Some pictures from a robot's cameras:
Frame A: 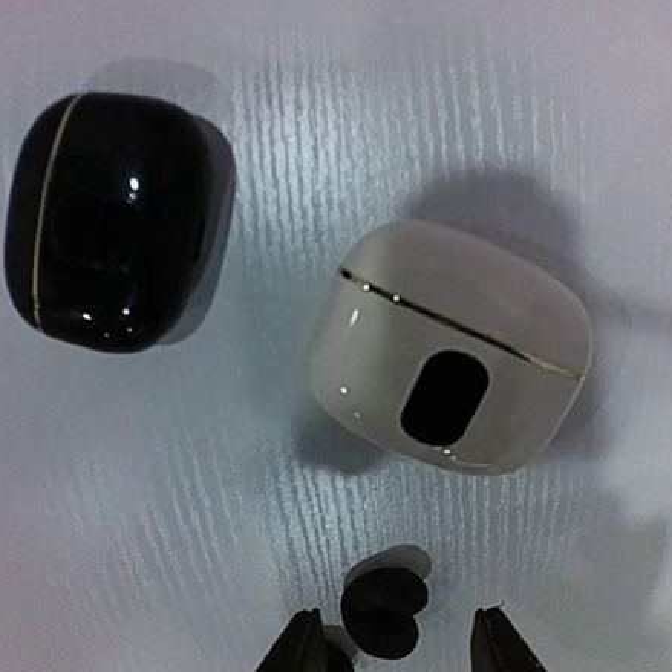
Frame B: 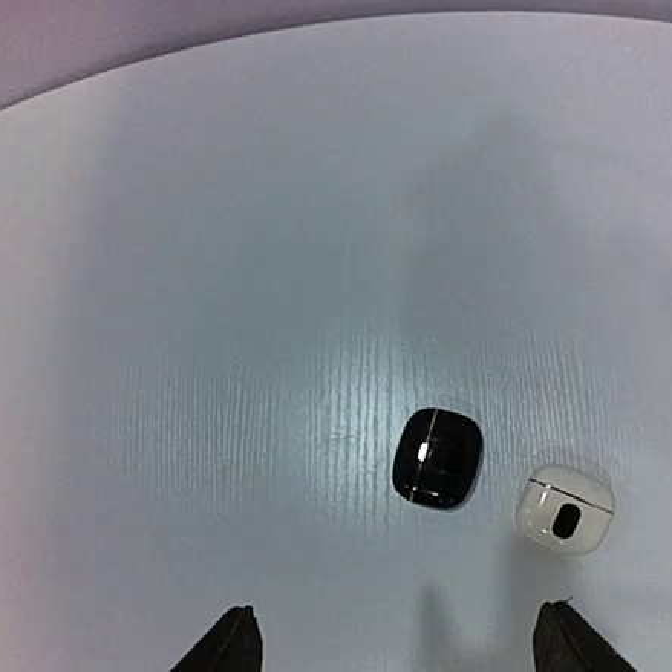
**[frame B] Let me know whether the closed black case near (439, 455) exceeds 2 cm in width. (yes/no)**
yes

